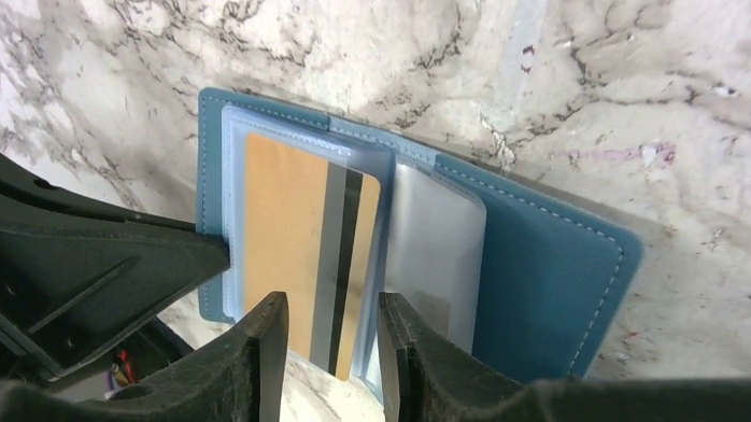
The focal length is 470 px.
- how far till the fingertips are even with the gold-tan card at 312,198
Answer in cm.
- Around 2.8 cm
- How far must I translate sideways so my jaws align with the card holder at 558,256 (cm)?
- Right 5.9 cm
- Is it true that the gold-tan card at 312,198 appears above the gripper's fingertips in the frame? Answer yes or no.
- Yes
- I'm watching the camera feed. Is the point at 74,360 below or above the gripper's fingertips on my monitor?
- Below
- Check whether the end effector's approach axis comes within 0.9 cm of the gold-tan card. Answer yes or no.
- No
